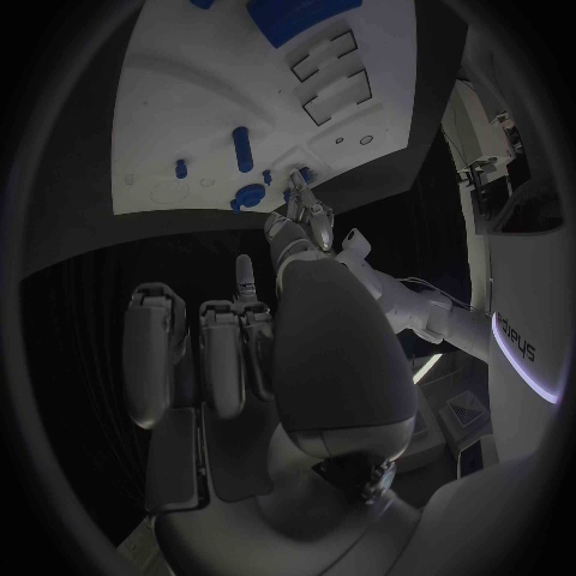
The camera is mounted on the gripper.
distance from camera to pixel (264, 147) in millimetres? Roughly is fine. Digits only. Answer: 188
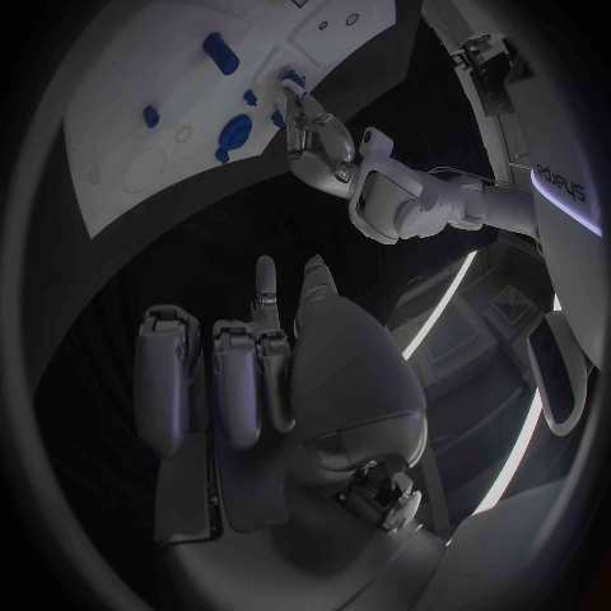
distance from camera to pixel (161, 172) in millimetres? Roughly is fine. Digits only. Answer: 167
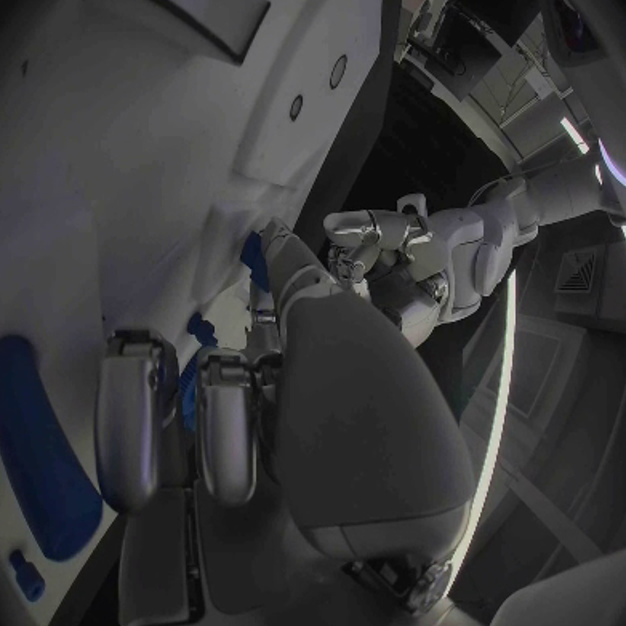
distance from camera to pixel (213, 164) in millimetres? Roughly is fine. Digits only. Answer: 83
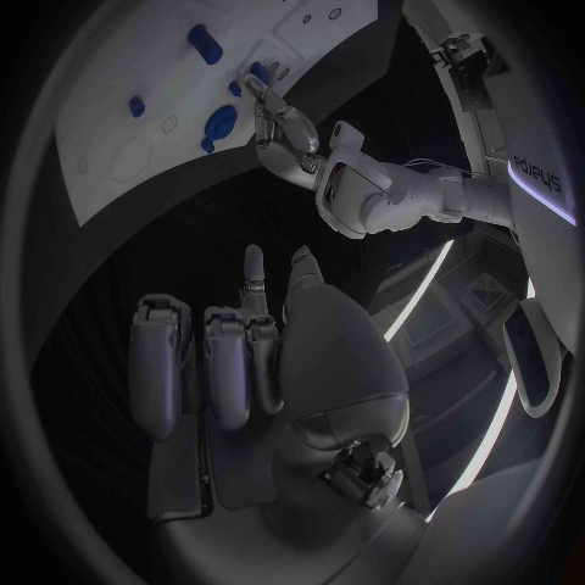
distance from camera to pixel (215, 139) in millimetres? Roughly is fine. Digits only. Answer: 225
